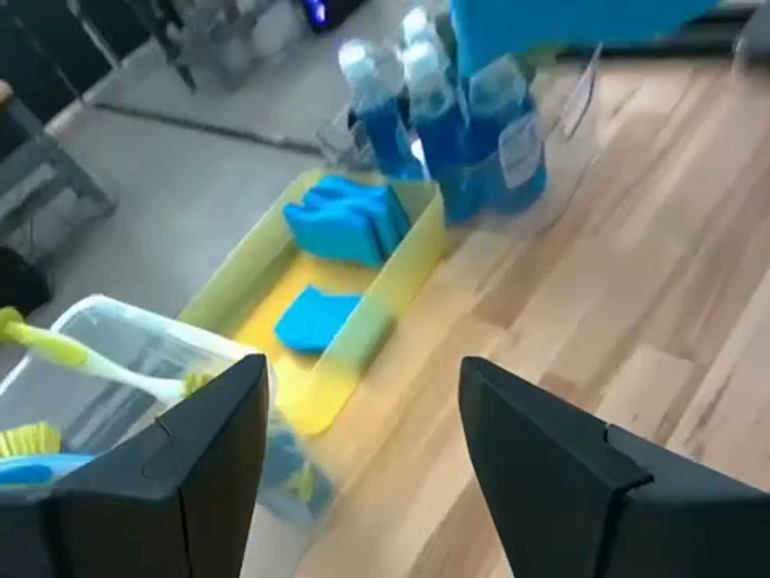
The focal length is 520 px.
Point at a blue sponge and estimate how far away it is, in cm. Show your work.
Position in the image: (315, 315)
Edge pixels: (292, 349), (329, 296)
Size in pixels = √((329 - 292)² + (349 - 296)²) = 65 px
Physical size ≈ 6.5 cm
Distance = focal length × physical size / size in pixels = 520 × 6.5 / 65 = 52.0 cm
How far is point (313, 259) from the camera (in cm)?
59.0
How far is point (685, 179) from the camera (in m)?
0.449
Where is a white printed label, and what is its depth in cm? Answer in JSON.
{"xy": [518, 137], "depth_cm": 45.4}
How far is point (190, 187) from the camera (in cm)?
277.2
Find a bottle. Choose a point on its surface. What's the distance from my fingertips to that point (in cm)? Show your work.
Where the fingertips would meet: at (372, 383), depth ≈ 11.0 cm
Bottle: at (376, 106), depth ≈ 51.1 cm
Forward = object depth - fingertip depth = 51.1 - 11.0 = 40.1 cm
Right of the fingertips ≈ 4.1 cm
Down from the fingertips ≈ -20.2 cm
Distance = √(forward² + right² + down²) = √(40.1² + 4.1² + (-20.2)²) = 45.1 cm
